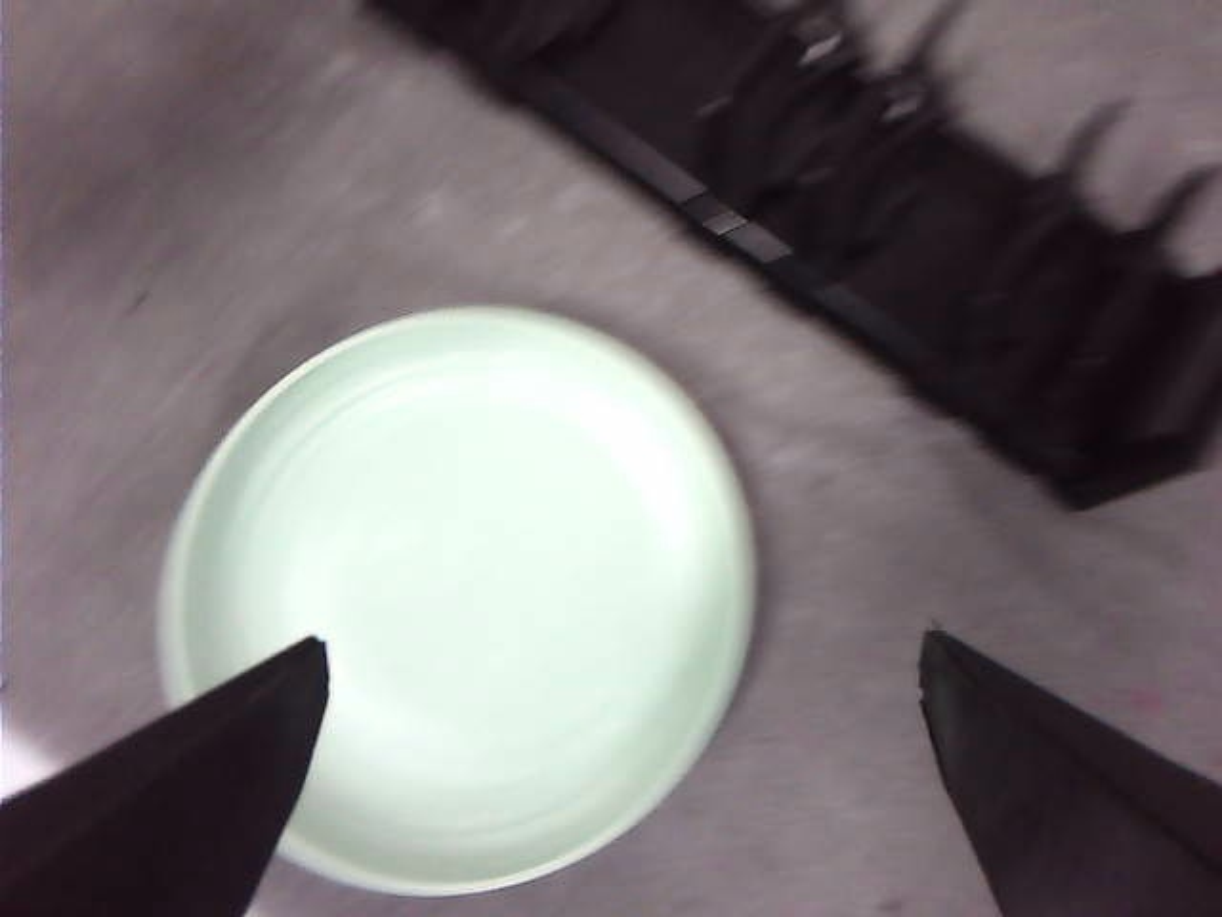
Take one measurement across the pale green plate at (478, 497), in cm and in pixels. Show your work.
Physical size ≈ 20.4 cm
Edges: (299, 370), (631, 825)
Size in the image = √((631 − 299)² + (825 − 370)²) = 563 px
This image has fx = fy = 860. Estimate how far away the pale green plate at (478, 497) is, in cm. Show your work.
Depth = focal length × physical size ÷ size in the image = 860 × 20.4 ÷ 563 = 31.2 cm
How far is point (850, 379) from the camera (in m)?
0.378
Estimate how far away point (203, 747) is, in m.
0.091
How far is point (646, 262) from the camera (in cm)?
38.5
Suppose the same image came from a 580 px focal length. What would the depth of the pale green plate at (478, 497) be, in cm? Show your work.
Depth = focal length × physical size ÷ size in the image = 580 × 20.4 ÷ 563 = 21.0 cm
